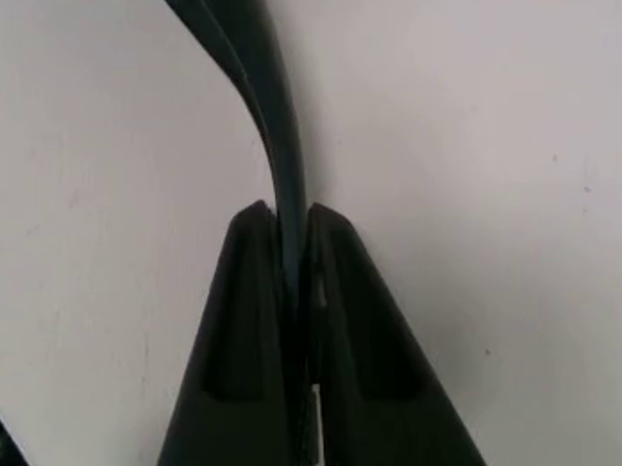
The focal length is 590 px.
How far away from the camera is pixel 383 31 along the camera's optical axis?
12.8 centimetres

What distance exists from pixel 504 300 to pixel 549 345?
0.53 inches

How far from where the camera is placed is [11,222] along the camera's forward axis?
0.114 meters

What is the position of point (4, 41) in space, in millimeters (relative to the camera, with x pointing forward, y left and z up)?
(116, 65, 40)

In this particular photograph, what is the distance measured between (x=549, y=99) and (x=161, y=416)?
0.352 feet

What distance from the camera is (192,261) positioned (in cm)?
11.8

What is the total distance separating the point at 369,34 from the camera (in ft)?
0.417

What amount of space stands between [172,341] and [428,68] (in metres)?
0.080

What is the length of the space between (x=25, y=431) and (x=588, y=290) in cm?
12.2

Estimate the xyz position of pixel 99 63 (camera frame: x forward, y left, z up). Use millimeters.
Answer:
(118, 45, 36)

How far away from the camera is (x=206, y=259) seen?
4.65 inches

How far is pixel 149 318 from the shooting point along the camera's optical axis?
11.6cm

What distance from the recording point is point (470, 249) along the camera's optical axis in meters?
0.127

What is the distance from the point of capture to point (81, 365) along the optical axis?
114 mm

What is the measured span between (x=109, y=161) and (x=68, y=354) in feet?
0.134

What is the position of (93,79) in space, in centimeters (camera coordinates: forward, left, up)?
(11.8, 4.6, 3.2)

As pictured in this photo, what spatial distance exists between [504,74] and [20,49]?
10.4 cm

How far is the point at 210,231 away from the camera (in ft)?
0.388
